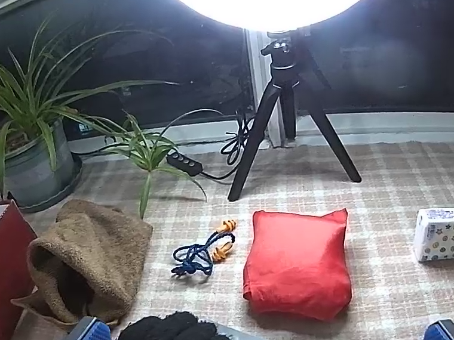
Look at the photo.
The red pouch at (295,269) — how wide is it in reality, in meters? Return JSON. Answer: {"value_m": 0.098}
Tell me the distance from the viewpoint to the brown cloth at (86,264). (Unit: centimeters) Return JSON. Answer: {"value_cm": 32.8}
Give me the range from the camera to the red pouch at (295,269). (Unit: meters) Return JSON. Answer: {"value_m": 0.336}
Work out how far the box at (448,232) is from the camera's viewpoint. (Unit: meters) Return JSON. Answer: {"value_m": 0.349}
